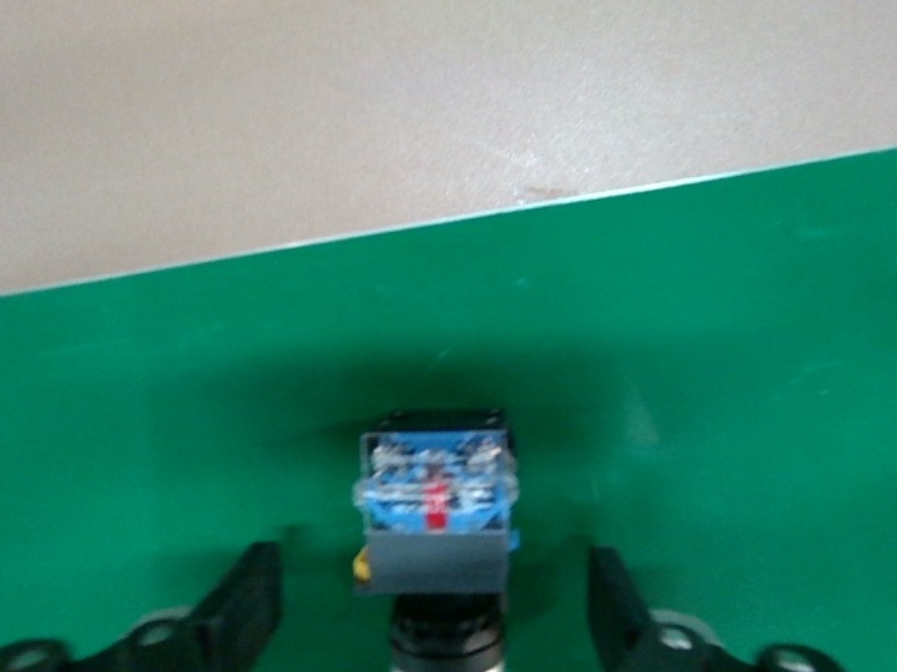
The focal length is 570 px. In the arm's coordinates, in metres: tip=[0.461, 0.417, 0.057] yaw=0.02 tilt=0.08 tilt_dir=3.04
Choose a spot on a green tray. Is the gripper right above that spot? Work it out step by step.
Green tray: pixel (711, 355)
Spot straight below the gripper: (439, 564)
Offset right in the picture ≈ 0.071 m
Offset up in the picture ≈ 0.062 m
Picture right, in the arm's axes = (cos(yaw), sin(yaw)) = (cos(0.02), sin(0.02)) = (1.000, 0.020)
Picture up, in the arm's axes = (-sin(yaw), cos(yaw)) = (-0.020, 1.000)
Move = offset right × picture right + offset up × picture up = 0.071 × (1.000, 0.020) + 0.062 × (-0.020, 1.000) = (0.070, 0.063) m
New position = tip + move = (0.461, 0.417) + (0.070, 0.063) = (0.531, 0.480) m
Distance to move = √(0.070² + 0.063²) = 0.094 m
Lined up (within 0.02 m)? 0.094 ≥ 0.02, so no
